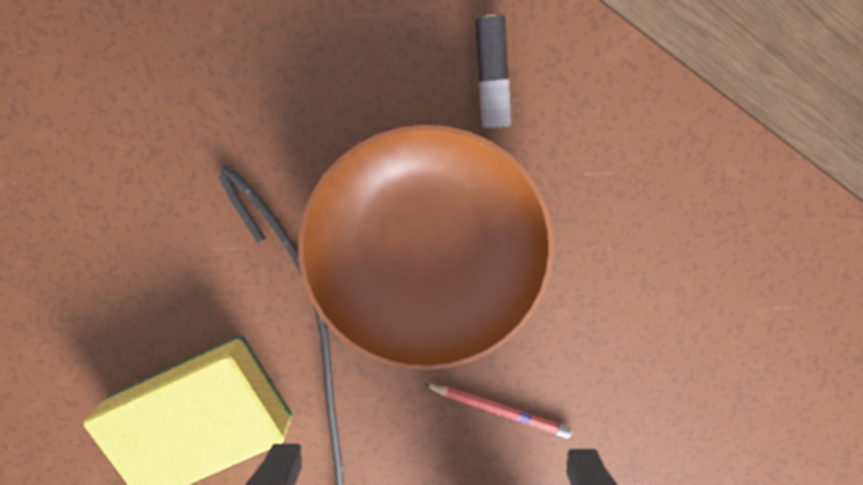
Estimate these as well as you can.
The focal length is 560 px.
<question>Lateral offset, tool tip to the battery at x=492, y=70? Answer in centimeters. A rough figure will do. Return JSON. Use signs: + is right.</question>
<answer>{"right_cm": 3}</answer>
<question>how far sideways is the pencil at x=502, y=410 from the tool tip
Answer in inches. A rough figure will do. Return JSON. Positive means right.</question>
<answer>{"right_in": 2}</answer>
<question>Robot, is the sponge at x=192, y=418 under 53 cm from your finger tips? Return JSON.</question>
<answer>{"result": true}</answer>
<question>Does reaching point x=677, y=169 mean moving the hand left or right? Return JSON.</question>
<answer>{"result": "right"}</answer>
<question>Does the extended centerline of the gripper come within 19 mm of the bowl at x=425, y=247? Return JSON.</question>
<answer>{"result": true}</answer>
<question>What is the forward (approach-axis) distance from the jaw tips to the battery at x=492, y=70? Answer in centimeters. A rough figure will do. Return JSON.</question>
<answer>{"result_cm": 22}</answer>
